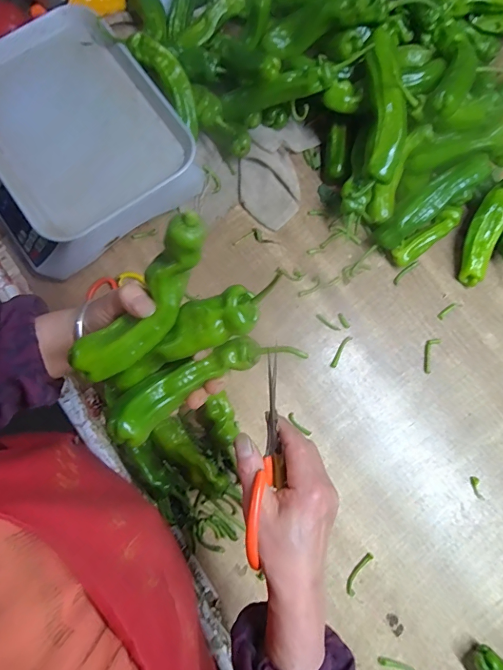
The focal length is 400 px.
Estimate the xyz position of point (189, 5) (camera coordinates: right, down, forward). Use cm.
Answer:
(-9.3, -49.6, 59.9)

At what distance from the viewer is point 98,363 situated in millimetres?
289

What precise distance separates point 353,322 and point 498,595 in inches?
15.19

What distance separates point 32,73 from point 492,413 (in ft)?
2.50

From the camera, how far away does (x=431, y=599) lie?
494mm

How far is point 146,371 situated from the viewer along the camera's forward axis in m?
0.33

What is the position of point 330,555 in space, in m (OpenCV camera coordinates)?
(0.100, 0.279, 0.505)

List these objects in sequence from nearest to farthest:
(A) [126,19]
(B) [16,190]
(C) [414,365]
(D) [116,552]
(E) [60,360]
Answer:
1. (D) [116,552]
2. (E) [60,360]
3. (B) [16,190]
4. (C) [414,365]
5. (A) [126,19]

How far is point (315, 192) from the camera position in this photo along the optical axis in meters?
0.60

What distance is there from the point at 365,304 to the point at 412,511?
0.28 m

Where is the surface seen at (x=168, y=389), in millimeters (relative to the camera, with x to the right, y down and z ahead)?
(-66, 44, 318)

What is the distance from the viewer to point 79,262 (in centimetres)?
54.3

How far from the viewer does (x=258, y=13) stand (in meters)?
0.53

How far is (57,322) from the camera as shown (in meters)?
0.35

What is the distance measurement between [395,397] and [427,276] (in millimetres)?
184

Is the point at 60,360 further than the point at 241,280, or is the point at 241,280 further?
the point at 241,280

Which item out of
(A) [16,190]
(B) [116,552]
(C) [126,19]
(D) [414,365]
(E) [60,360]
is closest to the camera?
(B) [116,552]

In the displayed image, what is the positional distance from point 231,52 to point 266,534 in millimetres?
580

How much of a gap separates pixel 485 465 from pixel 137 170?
58.6 cm

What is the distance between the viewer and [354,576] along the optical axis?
19.52 inches

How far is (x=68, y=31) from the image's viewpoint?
0.52m

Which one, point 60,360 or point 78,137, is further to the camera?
point 78,137

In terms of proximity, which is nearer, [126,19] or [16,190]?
[16,190]
